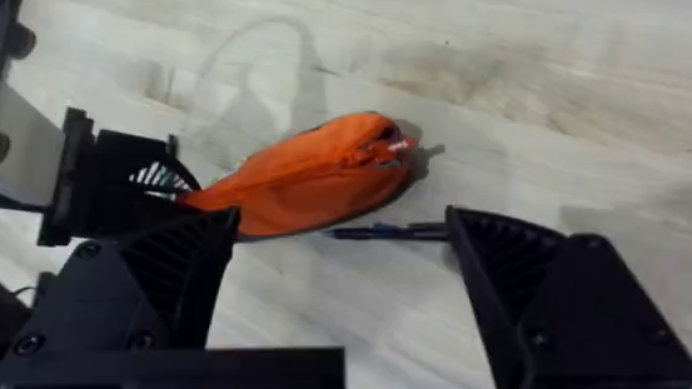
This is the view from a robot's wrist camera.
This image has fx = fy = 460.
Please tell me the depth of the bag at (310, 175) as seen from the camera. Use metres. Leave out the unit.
0.369
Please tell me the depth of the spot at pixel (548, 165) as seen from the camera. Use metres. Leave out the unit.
0.368
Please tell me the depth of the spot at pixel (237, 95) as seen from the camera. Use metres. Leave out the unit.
0.515
